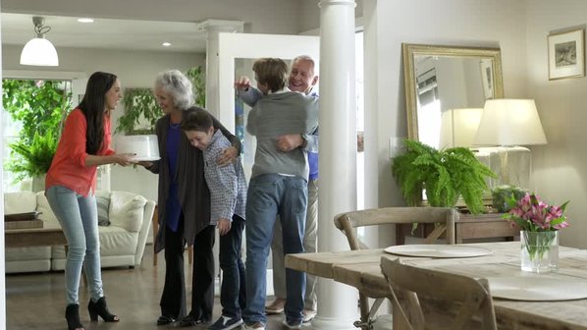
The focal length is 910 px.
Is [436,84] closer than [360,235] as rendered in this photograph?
Yes

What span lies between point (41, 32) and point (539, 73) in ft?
18.7

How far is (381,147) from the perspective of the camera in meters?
5.42

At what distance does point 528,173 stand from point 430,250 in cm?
276

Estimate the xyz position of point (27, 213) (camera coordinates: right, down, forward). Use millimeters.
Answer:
(-2237, 409, 7680)

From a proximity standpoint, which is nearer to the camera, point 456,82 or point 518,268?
point 518,268

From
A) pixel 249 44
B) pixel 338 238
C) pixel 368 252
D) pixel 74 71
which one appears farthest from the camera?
pixel 74 71

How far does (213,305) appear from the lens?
5932mm

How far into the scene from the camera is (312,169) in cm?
549

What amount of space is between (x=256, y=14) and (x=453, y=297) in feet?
17.1

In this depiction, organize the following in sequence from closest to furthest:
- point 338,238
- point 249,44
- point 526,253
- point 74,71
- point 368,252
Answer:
point 526,253 < point 368,252 < point 338,238 < point 249,44 < point 74,71

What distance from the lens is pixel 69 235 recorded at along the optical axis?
16.8ft

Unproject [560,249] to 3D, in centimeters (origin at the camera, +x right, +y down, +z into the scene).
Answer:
(93, 29, 317)

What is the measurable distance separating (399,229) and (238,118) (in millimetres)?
1531

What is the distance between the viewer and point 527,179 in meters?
5.57

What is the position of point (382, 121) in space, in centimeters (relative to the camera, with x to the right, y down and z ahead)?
(53, -26, 542)

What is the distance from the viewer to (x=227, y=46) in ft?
20.4

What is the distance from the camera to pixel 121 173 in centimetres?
1132

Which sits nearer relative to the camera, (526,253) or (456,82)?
(526,253)

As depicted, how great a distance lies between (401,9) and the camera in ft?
18.1

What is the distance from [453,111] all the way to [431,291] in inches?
142

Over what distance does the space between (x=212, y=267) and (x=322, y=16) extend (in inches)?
61.4

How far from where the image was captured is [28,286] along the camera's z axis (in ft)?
25.1
